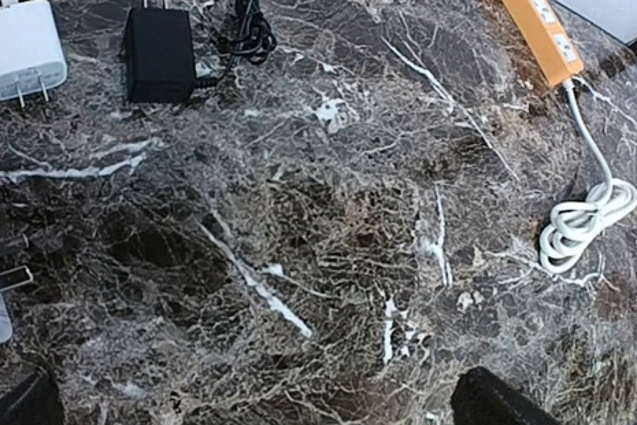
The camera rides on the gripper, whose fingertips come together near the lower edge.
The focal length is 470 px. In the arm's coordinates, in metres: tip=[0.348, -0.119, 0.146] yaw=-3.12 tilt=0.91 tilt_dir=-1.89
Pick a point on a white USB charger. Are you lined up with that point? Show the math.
White USB charger: pixel (25, 62)
Spot straight below the gripper: (152, 378)
Error right in the image ≈ -0.080 m
Error up in the image ≈ 0.142 m
Image right, in the arm's axes = (cos(yaw), sin(yaw)) = (cos(-3.12), sin(-3.12)) = (-1.000, -0.022)
Image up, in the arm's axes = (-sin(yaw), cos(yaw)) = (0.022, -1.000)
Move = error right × image right + error up × image up = -0.080 × (-1.000, -0.022) + 0.142 × (0.022, -1.000) = (0.083, -0.140) m
Goal = tip + move = (0.348, -0.119) + (0.083, -0.140) = (0.431, -0.259) m
Length of the move = √(0.083² + (-0.140)²) = 0.163 m
Lined up (within 0.02 m)? 0.163 ≥ 0.02, so no
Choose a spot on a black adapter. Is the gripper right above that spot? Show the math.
Black adapter: pixel (159, 48)
Spot straight below the gripper: (152, 378)
Error right in the image ≈ -0.011 m
Error up in the image ≈ 0.165 m
Image right, in the arm's axes = (cos(yaw), sin(yaw)) = (cos(-3.12), sin(-3.12)) = (-1.000, -0.022)
Image up, in the arm's axes = (-sin(yaw), cos(yaw)) = (0.022, -1.000)
Move = error right × image right + error up × image up = -0.011 × (-1.000, -0.022) + 0.165 × (0.022, -1.000) = (0.015, -0.165) m
Goal = tip + move = (0.348, -0.119) + (0.015, -0.165) = (0.363, -0.284) m
Length of the move = √(0.015² + (-0.165)²) = 0.166 m
Lined up (within 0.02 m)? 0.166 ≥ 0.02, so no
